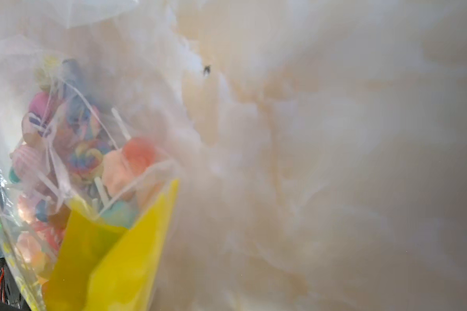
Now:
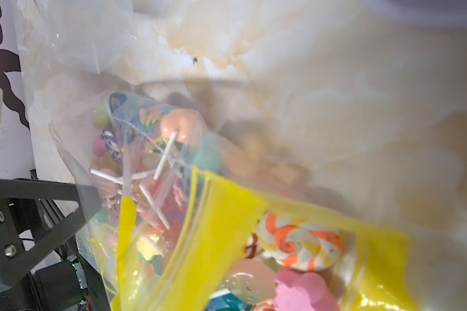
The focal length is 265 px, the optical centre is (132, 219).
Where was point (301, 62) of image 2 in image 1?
[354, 157]
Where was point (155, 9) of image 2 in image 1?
out of view
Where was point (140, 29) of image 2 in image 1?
out of view
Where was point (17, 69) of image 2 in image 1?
out of view
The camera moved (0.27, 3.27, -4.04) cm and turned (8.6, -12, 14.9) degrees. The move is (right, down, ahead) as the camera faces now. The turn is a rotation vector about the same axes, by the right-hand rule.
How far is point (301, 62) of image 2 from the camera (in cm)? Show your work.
In image 1: (354, 157)
Lens distortion: small, but non-square pixels can throw off triangulation
Depth by eye: about 9.8 cm
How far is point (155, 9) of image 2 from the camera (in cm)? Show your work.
In image 1: out of view, so can't triangulate
Depth by eye: about 15.5 cm
